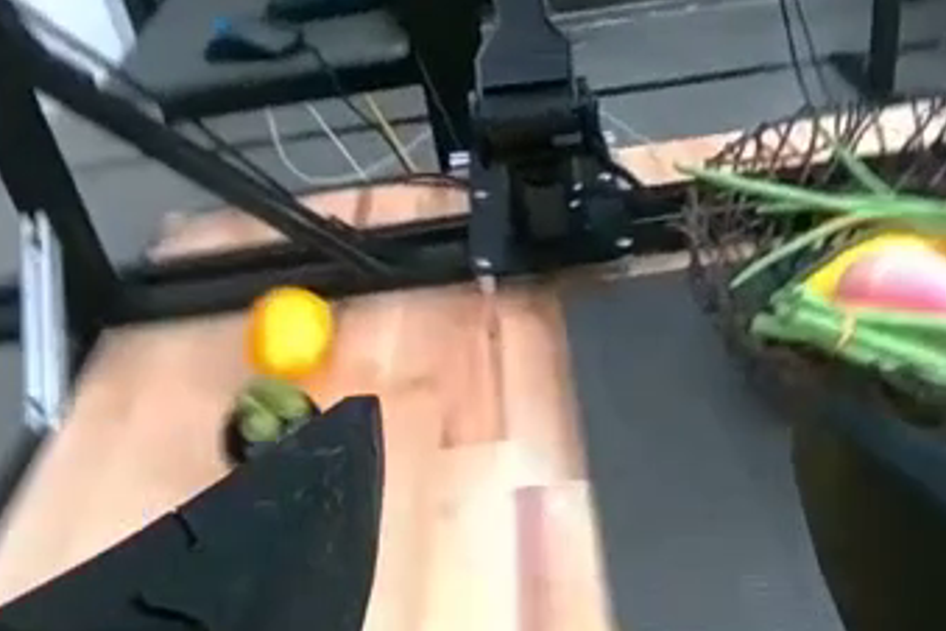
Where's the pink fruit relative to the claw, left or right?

right

